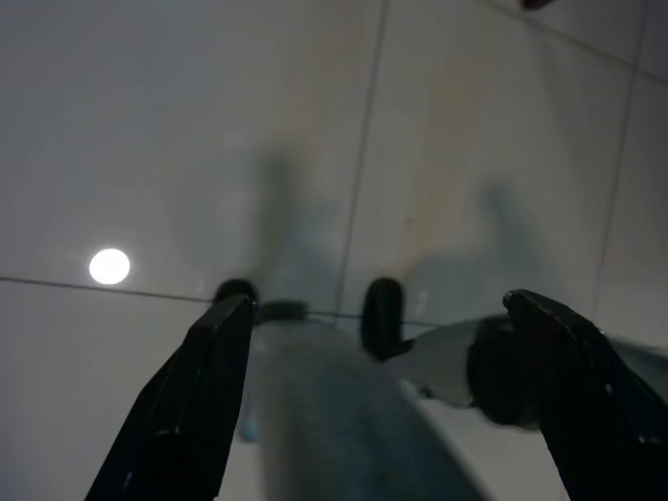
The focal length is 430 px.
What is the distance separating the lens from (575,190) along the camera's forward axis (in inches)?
33.85

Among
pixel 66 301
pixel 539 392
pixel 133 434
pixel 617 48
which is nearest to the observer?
pixel 133 434

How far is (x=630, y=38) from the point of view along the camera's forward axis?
89.9cm

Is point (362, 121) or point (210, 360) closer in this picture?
point (210, 360)

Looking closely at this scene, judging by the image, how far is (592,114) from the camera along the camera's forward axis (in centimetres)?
87.4

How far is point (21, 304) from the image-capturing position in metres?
0.525

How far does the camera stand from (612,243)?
2.929 ft

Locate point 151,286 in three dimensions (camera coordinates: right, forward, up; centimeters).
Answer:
(-25.8, 57.0, -4.9)

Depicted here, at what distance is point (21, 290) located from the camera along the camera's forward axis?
52.5cm

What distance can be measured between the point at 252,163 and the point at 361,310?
275 millimetres

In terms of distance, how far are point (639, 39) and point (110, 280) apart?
1106 mm

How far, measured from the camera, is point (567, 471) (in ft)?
0.272

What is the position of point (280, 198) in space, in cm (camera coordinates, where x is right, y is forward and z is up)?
(-9.1, 61.2, 7.3)

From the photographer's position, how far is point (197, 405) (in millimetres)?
72

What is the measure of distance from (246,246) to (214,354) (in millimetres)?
534

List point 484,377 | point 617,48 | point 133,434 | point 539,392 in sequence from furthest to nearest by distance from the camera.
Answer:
point 617,48
point 484,377
point 539,392
point 133,434

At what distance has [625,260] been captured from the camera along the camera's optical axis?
35.73 inches

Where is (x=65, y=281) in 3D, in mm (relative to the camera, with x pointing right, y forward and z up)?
(-357, 539, -40)

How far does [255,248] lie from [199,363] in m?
0.539

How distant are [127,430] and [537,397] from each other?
8.3 centimetres

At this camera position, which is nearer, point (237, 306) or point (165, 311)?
point (237, 306)
